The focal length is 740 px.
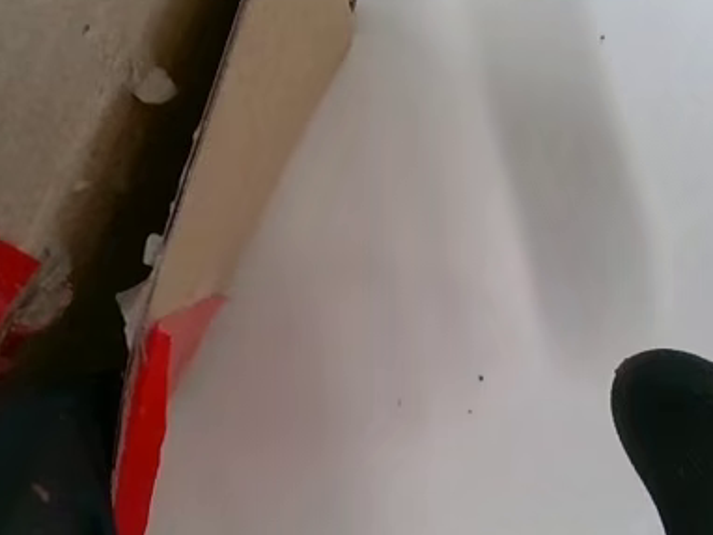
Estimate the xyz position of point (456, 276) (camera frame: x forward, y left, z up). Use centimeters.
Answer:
(14.1, -1.9, -0.2)

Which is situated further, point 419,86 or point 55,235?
point 419,86

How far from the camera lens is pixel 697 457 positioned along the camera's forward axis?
3.23 inches

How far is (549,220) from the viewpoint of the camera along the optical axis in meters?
0.139

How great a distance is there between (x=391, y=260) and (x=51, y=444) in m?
0.086

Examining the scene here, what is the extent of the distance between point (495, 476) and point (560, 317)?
3.2 centimetres

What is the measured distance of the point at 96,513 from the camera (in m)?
0.073

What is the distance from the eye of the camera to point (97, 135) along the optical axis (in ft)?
0.263

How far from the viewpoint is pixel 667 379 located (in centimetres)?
9.1

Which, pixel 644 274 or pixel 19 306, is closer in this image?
pixel 19 306

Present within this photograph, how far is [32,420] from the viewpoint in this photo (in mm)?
68

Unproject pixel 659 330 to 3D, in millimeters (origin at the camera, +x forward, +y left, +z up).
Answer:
(134, -55, -12)

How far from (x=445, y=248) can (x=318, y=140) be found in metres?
0.033

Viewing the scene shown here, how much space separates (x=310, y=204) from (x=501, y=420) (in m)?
0.056

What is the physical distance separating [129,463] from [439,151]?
89mm

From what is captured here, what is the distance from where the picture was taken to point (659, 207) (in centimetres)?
13.6

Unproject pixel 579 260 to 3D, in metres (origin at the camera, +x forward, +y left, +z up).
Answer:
(0.138, -0.041, 0.001)

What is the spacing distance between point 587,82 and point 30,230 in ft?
0.339

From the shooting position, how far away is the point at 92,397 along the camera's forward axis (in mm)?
74

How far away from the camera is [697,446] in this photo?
0.082 m

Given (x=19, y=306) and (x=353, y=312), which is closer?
(x=19, y=306)
